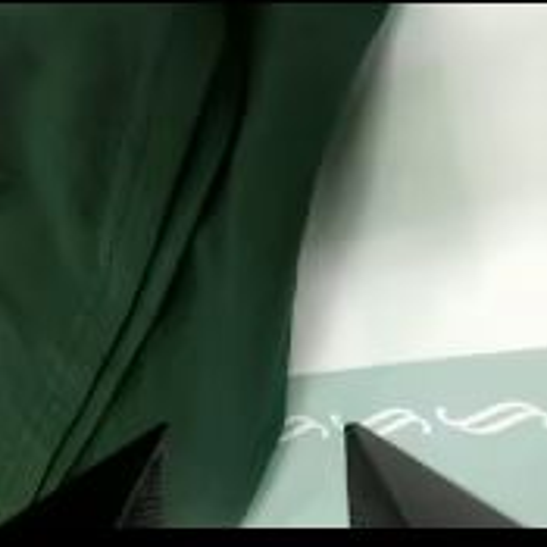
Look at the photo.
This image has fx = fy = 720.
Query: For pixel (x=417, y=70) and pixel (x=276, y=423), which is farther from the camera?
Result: pixel (x=276, y=423)
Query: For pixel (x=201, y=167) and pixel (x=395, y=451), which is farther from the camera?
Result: pixel (x=201, y=167)
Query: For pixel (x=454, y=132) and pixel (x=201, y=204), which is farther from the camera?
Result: pixel (x=201, y=204)
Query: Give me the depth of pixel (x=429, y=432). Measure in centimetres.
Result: 22.7 centimeters
